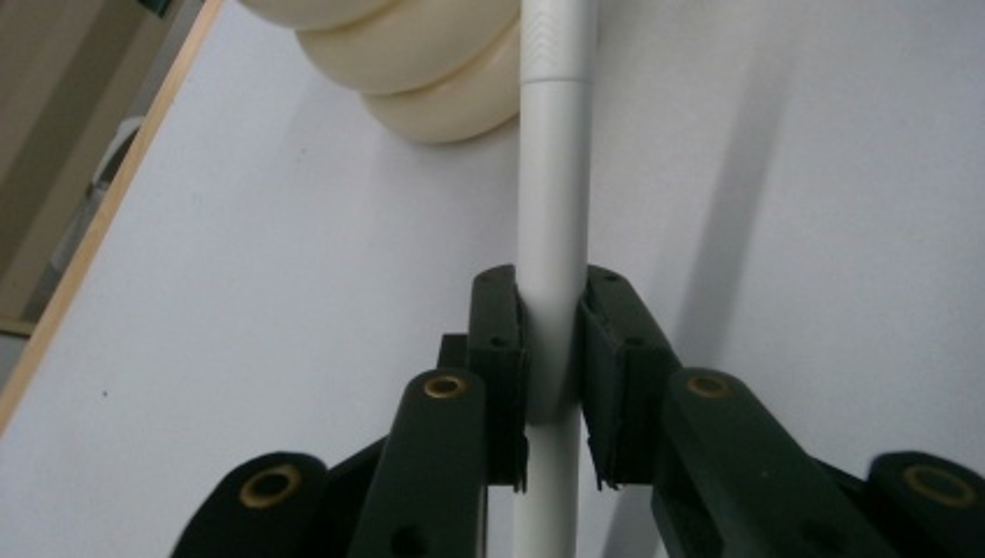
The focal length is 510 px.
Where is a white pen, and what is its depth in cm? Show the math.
Location: (556, 210)
Edge pixels: (516, 278), (586, 279)
Apparent size = sqrt((586 - 516)**2 + (279 - 278)**2) = 70 px
Actual size ~ 1.3 cm
Distance = focal length * actual size / apparent size = 510 * 1.3 / 70 = 9.5 cm
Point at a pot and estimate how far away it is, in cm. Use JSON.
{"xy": [419, 70], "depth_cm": 16.3}
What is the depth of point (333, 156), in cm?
24.8
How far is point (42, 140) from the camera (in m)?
1.126
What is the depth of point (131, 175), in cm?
40.9
